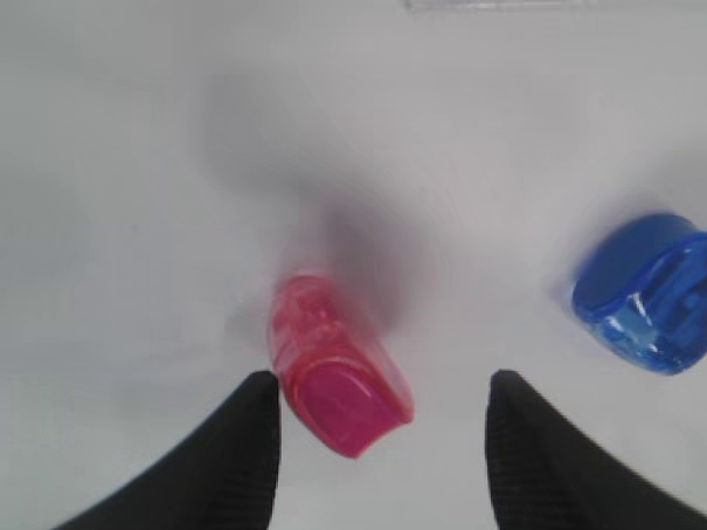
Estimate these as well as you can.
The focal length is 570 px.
### Which way is the pink pencil sharpener at (333, 384), left or right of the gripper jaws?
Left.

### Work out how much the end effector should move sideways and vertically to point at the blue pencil sharpener at (662, 294). No need to be exact.
0.07 meters to the right, then 0.01 meters up.

### Approach-axis distance from fingertips to the blue pencil sharpener at (662, 294), please. No need to be exact.
Around 0.03 meters.

